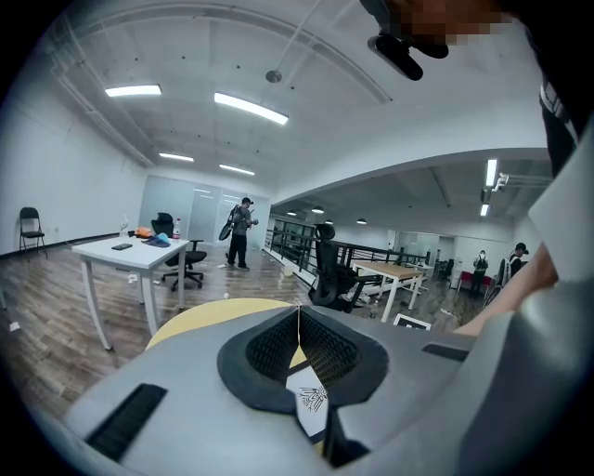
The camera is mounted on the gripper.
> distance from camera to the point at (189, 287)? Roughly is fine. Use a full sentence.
The estimated depth of the point at (189, 287) from the camera is 1.7m.
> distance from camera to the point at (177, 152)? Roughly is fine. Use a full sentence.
The estimated depth of the point at (177, 152) from the camera is 4.2m.
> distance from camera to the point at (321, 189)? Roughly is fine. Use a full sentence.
The estimated depth of the point at (321, 189) from the camera is 3.2m.
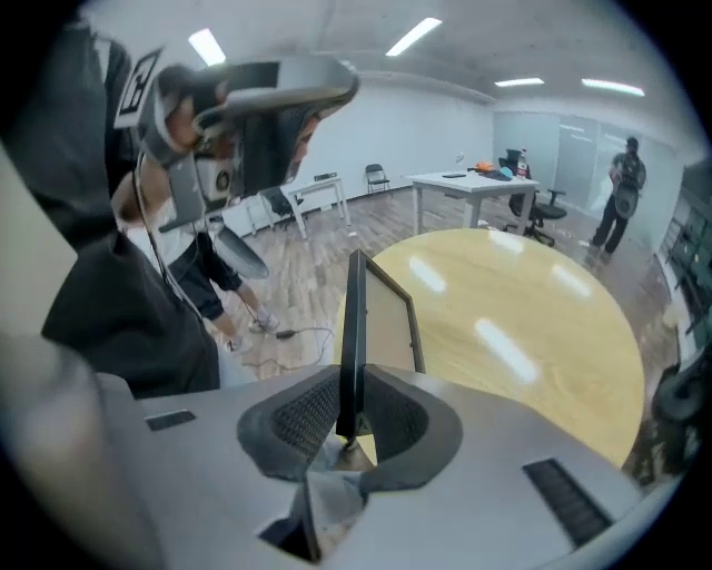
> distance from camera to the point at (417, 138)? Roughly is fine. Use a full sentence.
The estimated depth of the point at (417, 138) from the camera is 3.4m.
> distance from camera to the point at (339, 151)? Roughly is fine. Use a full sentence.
The estimated depth of the point at (339, 151) from the camera is 3.3m.
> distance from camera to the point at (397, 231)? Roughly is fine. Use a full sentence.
The estimated depth of the point at (397, 231) from the camera is 2.2m.
